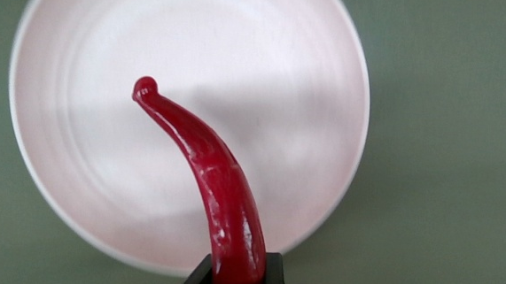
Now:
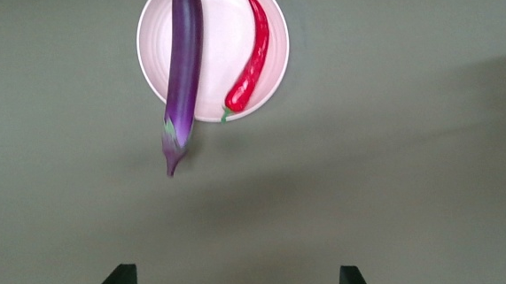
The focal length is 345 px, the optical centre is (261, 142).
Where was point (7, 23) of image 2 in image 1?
out of view
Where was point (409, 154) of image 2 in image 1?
out of view
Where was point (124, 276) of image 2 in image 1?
on the gripper
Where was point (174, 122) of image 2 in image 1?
out of view
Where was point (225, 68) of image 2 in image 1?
hidden
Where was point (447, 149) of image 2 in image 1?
out of view
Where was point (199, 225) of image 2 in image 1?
out of view
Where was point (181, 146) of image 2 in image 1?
out of view
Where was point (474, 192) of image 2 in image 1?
out of view
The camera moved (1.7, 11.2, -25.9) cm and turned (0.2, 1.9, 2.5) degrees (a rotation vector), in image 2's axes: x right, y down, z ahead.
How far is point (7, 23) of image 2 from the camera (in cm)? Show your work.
In image 1: out of view, so can't triangulate
Depth ~ 44.8 cm
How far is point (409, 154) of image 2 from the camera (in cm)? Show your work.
In image 1: out of view, so can't triangulate
Depth ~ 50.8 cm
